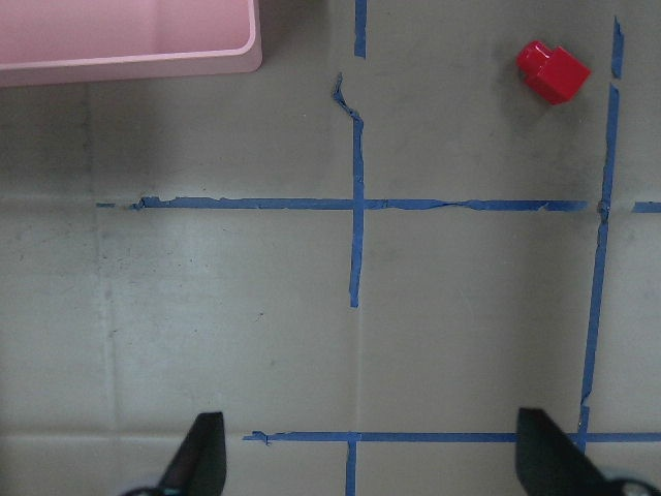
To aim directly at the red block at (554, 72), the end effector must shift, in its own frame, up.
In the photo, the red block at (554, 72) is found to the right of the gripper.
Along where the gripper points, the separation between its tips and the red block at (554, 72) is 27.2 cm.
